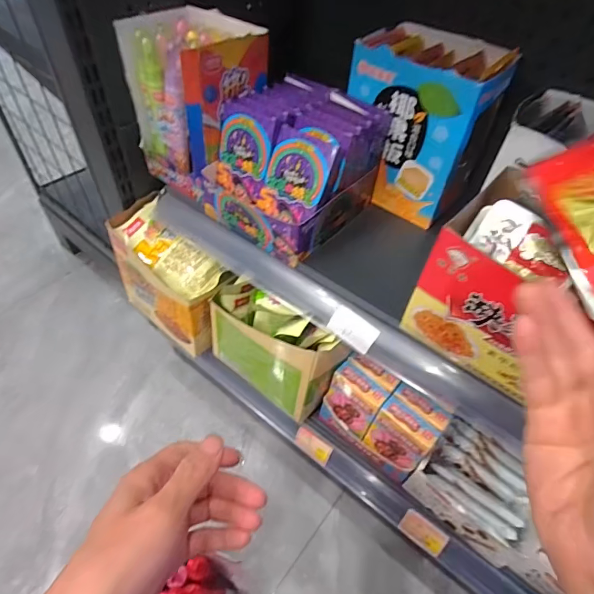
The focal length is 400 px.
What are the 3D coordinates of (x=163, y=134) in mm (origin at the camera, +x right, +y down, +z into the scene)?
(-166, -201, 502)

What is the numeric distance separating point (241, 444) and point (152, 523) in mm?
529

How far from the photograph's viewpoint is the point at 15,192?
3.859 feet

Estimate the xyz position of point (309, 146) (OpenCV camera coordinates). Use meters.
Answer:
(0.013, -0.155, 0.416)

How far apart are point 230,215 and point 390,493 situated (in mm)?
406

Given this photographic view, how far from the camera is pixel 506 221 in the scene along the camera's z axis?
36.7cm

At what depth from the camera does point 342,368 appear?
1.627ft

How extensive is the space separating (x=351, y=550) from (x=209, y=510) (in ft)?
1.435

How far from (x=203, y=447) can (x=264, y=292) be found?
0.247 metres

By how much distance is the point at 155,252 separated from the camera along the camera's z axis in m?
0.558

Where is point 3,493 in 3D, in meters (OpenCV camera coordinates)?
(-0.465, 0.311, 0.641)

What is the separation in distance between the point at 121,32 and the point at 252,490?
1.588 feet

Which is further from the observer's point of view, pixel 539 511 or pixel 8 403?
pixel 8 403

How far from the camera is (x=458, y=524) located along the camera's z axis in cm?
47.8

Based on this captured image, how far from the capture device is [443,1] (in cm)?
50.8

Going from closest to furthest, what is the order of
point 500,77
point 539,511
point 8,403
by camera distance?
point 539,511, point 500,77, point 8,403

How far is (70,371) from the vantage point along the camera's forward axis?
0.772 metres

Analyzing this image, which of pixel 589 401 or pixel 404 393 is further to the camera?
pixel 404 393

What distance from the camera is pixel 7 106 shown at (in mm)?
708

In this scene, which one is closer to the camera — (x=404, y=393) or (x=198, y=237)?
(x=404, y=393)

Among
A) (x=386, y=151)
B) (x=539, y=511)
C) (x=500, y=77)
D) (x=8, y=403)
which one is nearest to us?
(x=539, y=511)

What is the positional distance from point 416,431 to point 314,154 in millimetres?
318

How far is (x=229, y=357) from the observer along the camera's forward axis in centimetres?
58.1
